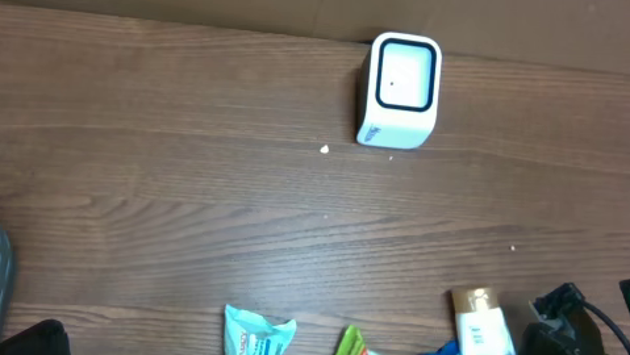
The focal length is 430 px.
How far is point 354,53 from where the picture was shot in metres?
0.618

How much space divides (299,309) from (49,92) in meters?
0.405

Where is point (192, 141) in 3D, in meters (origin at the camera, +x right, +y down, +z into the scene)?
(-0.153, -0.045, 0.527)

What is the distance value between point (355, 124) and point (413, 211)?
0.137 m

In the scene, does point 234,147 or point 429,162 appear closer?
point 234,147

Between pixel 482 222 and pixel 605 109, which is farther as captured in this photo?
pixel 605 109

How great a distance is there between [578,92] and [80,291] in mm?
737

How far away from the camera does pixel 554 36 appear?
2.026ft

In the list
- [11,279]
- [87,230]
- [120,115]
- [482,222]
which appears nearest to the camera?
[11,279]

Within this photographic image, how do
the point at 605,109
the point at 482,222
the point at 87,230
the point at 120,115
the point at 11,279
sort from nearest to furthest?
the point at 11,279, the point at 87,230, the point at 120,115, the point at 482,222, the point at 605,109

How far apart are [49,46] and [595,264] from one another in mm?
768

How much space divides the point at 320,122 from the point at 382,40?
0.127 meters

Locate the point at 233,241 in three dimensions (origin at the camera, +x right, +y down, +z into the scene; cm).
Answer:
(-9.6, 7.5, 49.6)

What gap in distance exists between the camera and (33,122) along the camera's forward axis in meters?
0.495

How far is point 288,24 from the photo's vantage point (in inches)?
23.47

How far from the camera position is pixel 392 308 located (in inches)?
19.98

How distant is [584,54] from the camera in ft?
2.158

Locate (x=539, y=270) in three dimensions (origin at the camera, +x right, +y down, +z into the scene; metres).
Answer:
(0.289, 0.120, 0.563)

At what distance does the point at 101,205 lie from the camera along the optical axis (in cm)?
47.9

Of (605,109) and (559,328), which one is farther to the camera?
(605,109)

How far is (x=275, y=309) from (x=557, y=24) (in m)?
0.526

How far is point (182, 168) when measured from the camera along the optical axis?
1.682 feet

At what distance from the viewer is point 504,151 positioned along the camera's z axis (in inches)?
24.12
